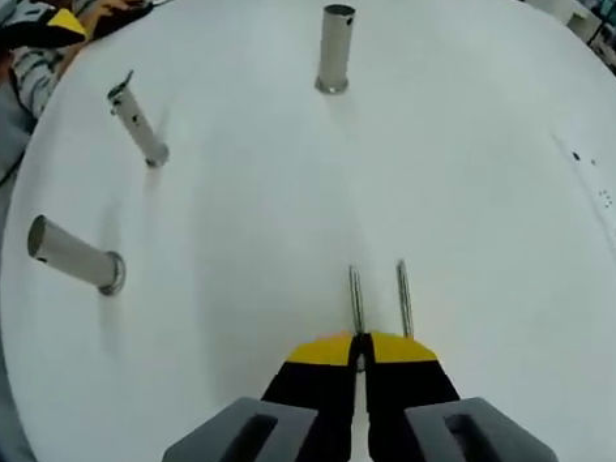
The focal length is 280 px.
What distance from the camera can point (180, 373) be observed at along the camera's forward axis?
11.8 cm

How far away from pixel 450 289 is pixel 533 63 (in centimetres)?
34.9

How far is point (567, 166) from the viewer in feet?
0.53

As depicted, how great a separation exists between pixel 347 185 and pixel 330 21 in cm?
10.4

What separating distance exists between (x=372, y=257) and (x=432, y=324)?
47 mm

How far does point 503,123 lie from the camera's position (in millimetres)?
176

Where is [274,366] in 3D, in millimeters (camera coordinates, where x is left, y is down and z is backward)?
(18, 64, -121)

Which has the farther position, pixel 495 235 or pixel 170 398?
pixel 495 235

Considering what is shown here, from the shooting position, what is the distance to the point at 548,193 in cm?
15.1

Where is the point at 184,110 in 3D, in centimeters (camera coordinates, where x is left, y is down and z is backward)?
(9.7, -8.8, -18.1)

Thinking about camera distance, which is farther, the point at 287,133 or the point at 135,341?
the point at 287,133

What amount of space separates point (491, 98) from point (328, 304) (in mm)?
224

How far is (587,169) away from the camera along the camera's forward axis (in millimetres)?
160

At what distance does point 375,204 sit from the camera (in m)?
0.15

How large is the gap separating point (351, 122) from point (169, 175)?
125 millimetres

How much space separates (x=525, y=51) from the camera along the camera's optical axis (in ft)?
0.78

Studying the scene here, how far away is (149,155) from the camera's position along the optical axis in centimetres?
15.3

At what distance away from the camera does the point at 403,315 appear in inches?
5.01

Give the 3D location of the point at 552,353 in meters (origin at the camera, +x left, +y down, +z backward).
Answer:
(-0.147, 0.082, -0.109)

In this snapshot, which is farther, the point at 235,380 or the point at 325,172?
the point at 325,172

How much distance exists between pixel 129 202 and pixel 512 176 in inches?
10.38
